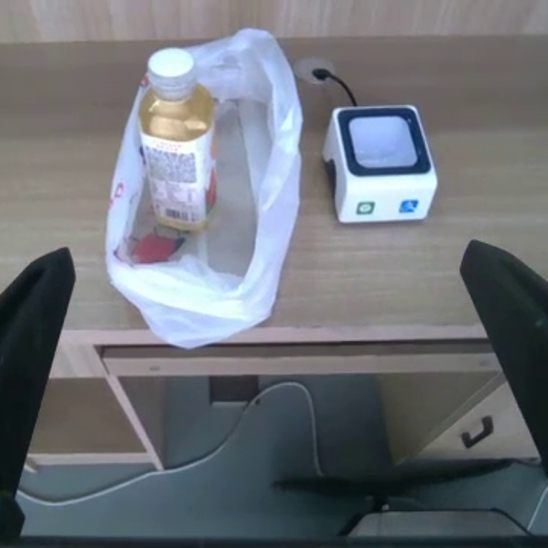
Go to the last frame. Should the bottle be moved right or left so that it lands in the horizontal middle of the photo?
Right.
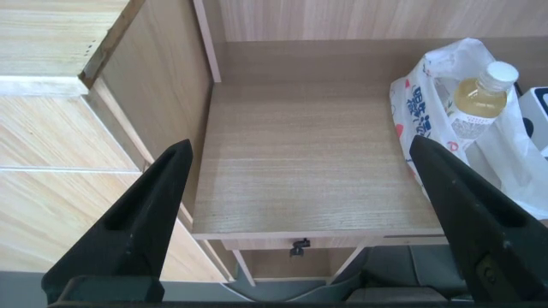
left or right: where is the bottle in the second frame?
Right.
